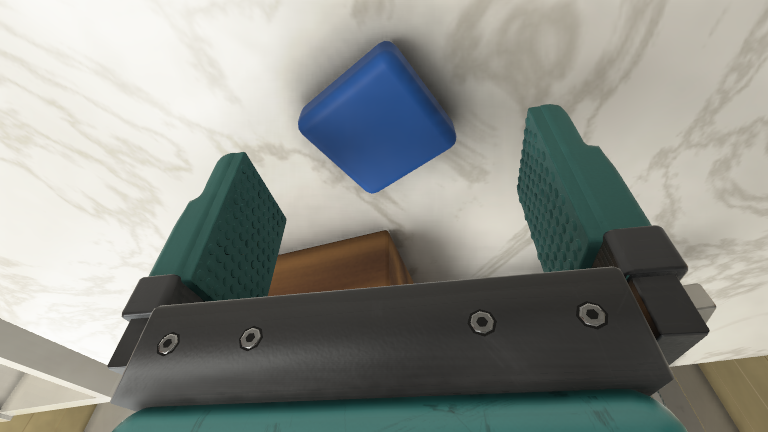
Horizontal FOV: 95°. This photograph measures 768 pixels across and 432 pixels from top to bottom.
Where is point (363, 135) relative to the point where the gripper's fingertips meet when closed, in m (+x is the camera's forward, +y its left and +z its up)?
(0.012, 0.010, 0.016)

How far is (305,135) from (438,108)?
0.055 metres

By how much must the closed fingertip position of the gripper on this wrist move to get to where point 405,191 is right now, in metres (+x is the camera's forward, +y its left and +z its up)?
(0.058, -0.010, -0.003)

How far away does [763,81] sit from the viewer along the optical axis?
5.75 inches

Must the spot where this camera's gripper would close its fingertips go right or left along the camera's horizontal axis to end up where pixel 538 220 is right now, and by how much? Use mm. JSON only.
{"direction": "right", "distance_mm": 48}

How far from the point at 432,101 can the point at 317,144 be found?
0.050 m

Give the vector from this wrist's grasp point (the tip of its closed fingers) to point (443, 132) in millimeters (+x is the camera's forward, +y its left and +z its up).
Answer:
(12, -23, 17)

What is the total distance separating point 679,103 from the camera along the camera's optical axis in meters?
0.153

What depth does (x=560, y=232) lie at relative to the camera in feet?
0.304

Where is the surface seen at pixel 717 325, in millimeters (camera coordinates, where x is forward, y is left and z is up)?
(300, -284, -93)

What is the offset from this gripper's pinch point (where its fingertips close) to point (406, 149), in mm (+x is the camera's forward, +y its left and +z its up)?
(17, -8, 12)

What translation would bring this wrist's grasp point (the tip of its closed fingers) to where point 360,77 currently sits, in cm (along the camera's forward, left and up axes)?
(-0.3, 1.0, 3.4)

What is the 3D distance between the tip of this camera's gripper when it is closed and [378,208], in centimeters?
6.8

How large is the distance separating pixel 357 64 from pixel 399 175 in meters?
0.050

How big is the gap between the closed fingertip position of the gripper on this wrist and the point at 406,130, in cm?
2.2

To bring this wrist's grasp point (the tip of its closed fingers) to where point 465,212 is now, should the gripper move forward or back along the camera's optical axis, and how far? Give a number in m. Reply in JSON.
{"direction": "forward", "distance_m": 0.070}

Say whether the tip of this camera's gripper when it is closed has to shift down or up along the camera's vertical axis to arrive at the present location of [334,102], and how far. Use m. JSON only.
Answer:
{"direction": "up", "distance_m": 0.027}

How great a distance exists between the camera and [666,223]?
0.208 m

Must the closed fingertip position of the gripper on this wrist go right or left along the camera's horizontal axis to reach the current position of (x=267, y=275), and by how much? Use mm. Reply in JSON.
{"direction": "left", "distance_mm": 44}

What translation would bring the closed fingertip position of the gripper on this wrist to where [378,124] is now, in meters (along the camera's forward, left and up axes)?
(0.009, 0.004, 0.020)
